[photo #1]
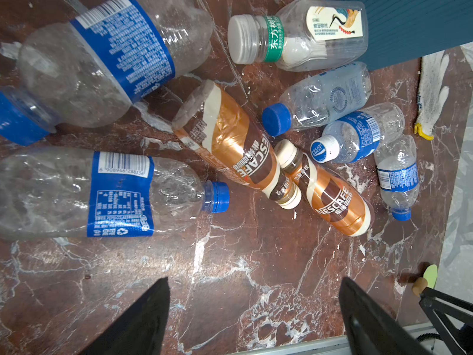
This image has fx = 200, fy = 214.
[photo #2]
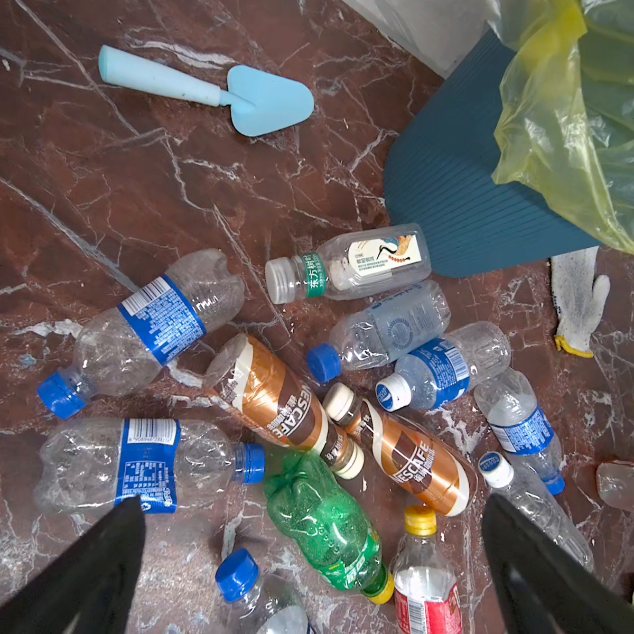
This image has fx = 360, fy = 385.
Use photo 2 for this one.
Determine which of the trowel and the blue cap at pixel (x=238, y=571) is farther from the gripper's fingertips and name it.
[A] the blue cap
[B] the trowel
B
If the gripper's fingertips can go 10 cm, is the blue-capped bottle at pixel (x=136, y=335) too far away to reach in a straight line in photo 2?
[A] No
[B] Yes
B
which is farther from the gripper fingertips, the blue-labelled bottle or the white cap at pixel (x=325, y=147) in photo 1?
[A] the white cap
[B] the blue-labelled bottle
A
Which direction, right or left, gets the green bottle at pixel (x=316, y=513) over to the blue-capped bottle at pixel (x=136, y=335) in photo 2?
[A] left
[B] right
A
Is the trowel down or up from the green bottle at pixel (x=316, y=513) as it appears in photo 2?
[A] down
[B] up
B
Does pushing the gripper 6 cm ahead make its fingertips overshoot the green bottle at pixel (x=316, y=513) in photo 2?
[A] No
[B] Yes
A
